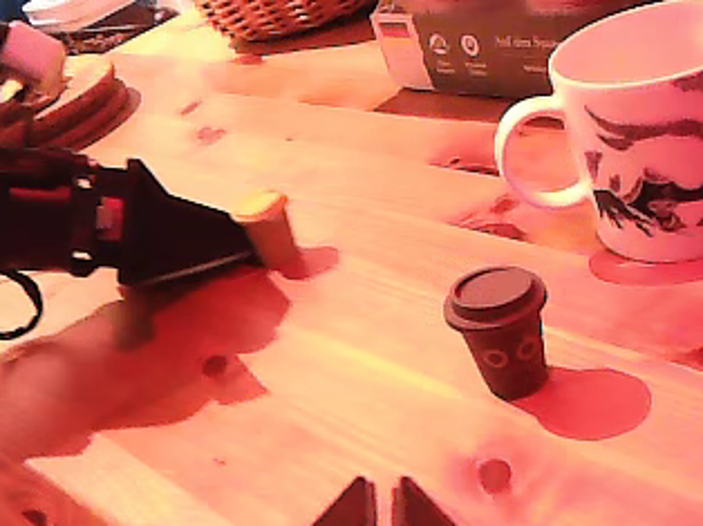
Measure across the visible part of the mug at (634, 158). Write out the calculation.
Real size ≈ 10.8 cm
Endpoints: (634, 10), (634, 258)
Apparent size = 258 - 10 = 248 px
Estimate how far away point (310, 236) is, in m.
0.54
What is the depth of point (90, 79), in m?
0.85
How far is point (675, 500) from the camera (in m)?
0.31
